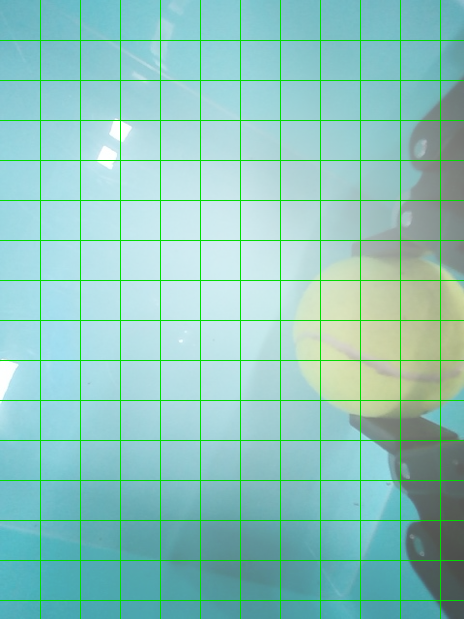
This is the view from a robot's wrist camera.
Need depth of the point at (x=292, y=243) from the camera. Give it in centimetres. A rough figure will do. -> about 21 cm
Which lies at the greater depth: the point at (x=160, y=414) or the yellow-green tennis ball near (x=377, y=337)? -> the point at (x=160, y=414)
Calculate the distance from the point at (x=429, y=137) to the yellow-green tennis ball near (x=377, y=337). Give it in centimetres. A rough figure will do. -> about 6 cm
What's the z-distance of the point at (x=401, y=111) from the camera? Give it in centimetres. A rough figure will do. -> about 15 cm
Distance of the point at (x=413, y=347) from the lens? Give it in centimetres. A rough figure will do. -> about 13 cm
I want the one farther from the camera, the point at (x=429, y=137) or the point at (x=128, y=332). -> the point at (x=128, y=332)
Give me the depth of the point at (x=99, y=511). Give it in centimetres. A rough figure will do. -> about 18 cm
